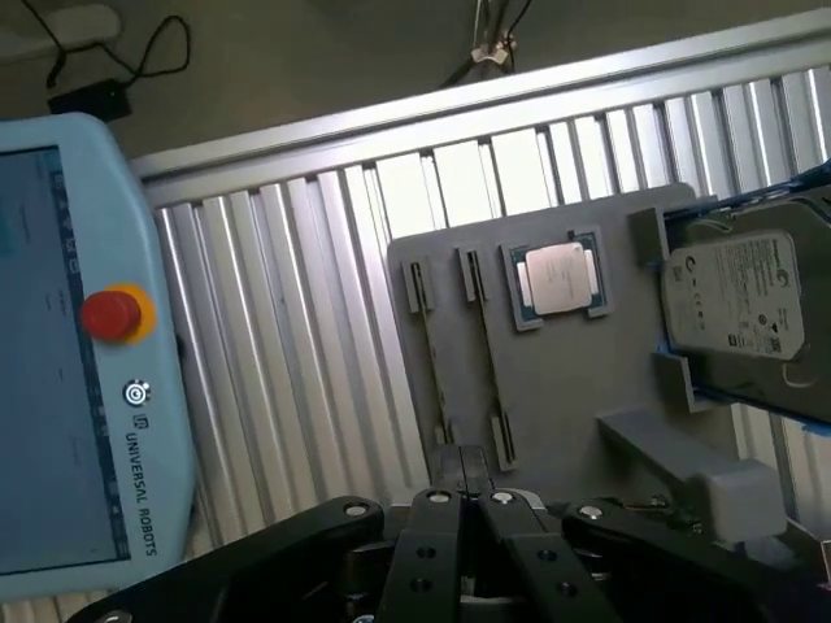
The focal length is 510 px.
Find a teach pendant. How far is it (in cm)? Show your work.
Position in the image: (78, 364)
Edges: (98, 121), (98, 588)
Apparent span = 588 - 121 = 467 px
True span ≈ 29.2 cm
Distance from the camera = focal length * true span / apparent span = 510 * 29.2 / 467 = 31.9 cm
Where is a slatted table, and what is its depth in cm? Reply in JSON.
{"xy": [312, 325], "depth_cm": 35.5}
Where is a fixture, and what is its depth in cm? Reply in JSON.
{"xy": [584, 377], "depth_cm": 34.3}
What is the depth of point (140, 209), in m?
0.31
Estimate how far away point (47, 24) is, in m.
1.18
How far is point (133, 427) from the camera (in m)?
0.31
